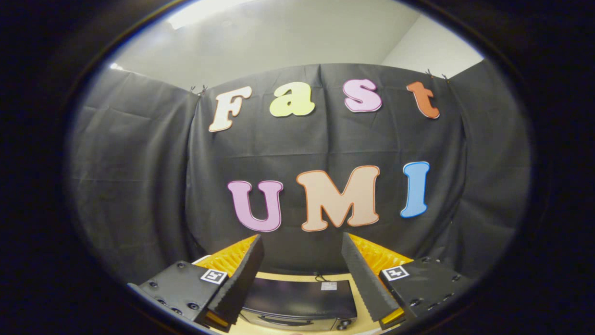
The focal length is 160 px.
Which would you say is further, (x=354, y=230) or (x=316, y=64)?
(x=316, y=64)

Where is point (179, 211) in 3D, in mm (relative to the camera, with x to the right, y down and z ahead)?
(-744, 303, 742)

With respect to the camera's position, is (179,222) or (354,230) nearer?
(354,230)

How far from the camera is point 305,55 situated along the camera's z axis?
833 mm

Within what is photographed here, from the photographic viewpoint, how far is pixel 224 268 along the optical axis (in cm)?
7.5

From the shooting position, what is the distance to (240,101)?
0.836 meters

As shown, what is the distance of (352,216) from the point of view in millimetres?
618

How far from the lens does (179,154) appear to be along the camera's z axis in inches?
32.08

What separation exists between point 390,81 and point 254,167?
93.8 cm

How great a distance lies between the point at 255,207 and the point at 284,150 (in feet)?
1.121

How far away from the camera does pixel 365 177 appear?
623 millimetres

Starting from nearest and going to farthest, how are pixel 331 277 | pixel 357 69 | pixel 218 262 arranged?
pixel 218 262 < pixel 331 277 < pixel 357 69

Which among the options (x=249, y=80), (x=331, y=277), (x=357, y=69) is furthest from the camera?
(x=249, y=80)

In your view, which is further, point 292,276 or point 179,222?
point 179,222

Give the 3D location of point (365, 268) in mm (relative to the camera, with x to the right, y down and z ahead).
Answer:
(42, 73, 72)

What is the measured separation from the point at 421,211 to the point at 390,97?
2.243 feet

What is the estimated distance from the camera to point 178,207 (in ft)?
2.440

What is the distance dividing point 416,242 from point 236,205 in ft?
3.183

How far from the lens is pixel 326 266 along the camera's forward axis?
621mm

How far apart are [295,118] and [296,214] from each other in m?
0.517

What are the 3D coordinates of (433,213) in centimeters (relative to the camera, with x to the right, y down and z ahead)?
(68.9, 26.0, 53.8)

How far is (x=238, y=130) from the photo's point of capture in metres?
0.800

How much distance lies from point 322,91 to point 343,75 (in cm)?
19.8
